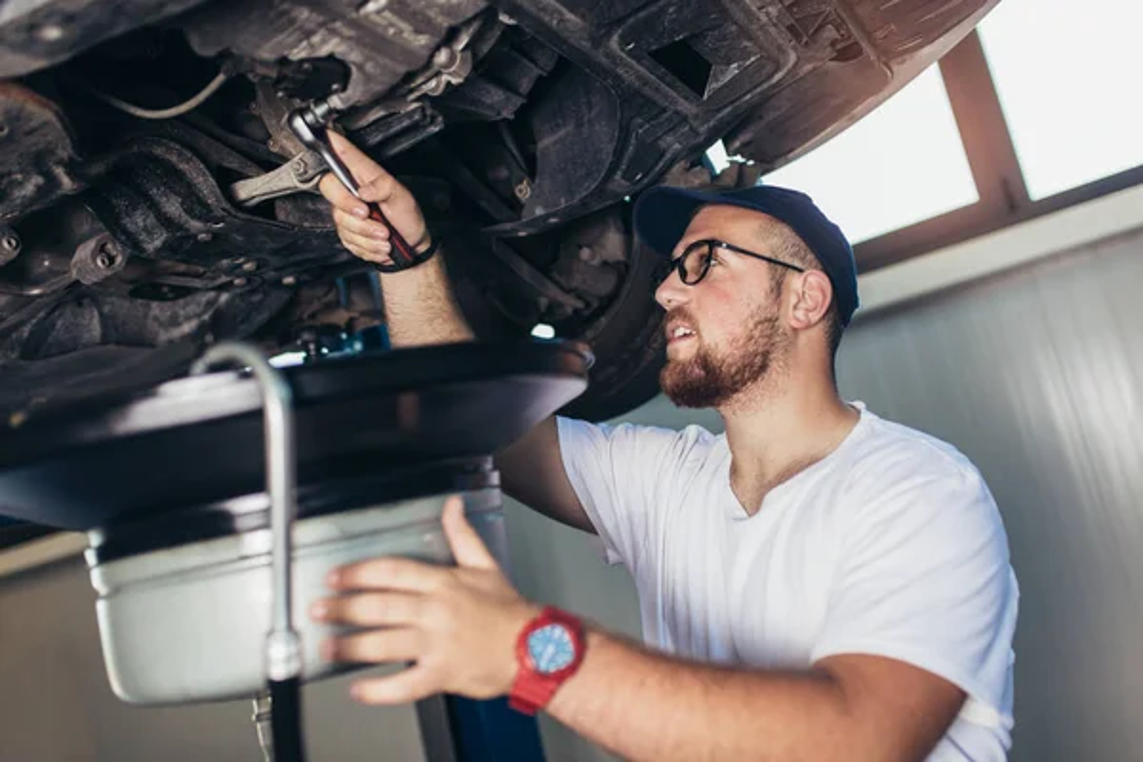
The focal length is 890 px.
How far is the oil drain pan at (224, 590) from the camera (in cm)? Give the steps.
Edge pixels: (102, 643), (504, 559)
True size: about 29.1 cm
Size in the image = sqrt((504 - 102)^2 + (643 - 559)^2) = 411 px
Depth = focal length * true size / size in the image = 890 * 29.1 / 411 = 63.0 cm
